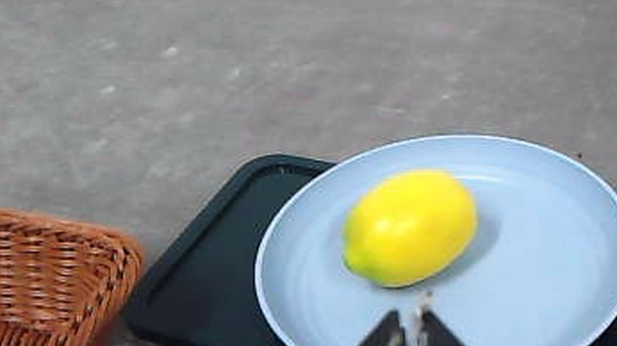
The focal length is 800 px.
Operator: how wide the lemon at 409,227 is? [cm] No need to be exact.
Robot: 7 cm
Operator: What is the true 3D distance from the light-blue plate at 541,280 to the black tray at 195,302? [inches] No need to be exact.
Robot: 7 in
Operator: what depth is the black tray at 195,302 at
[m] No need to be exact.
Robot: 0.44 m
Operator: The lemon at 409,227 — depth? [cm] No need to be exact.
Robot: 40 cm
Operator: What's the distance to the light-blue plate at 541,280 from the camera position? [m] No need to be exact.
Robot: 0.42 m
